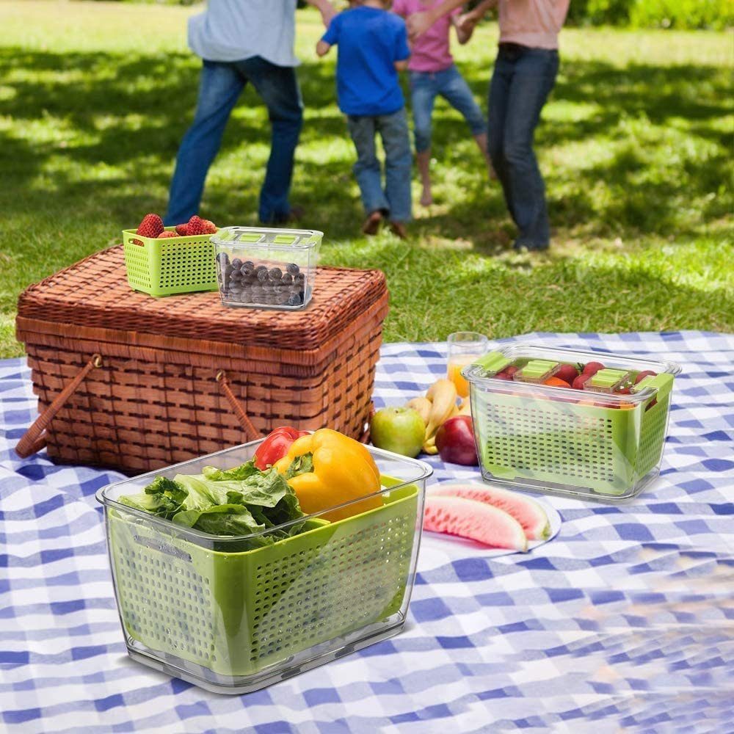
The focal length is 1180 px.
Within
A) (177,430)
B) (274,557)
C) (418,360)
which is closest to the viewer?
(274,557)

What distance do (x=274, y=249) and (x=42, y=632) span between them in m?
1.19

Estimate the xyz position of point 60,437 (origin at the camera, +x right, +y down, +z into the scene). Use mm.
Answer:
(-880, 201, 3375)

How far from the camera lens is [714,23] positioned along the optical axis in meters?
16.2

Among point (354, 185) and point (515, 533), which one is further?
point (354, 185)

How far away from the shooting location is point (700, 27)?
54.3ft

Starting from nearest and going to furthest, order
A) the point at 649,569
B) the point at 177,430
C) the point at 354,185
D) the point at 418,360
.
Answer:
the point at 649,569, the point at 177,430, the point at 418,360, the point at 354,185

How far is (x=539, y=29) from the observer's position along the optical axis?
588 cm

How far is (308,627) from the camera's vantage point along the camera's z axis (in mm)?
2238

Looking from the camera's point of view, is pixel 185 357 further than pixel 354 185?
No

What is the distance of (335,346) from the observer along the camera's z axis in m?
3.11

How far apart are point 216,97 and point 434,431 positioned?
11.0 ft

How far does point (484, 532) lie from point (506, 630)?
0.39 metres

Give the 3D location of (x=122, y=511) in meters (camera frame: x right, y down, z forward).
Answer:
(-0.46, 0.27, 2.22)

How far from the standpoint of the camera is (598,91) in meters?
10.0

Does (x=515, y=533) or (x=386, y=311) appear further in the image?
(x=386, y=311)

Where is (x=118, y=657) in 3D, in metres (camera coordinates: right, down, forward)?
(-0.50, 0.58, 2.36)

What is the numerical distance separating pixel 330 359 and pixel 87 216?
442 centimetres

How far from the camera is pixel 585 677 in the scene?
231 cm

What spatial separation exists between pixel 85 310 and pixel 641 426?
150cm

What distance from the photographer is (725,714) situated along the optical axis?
2.20 metres

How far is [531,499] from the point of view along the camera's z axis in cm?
297

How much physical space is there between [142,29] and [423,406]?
10.6 metres
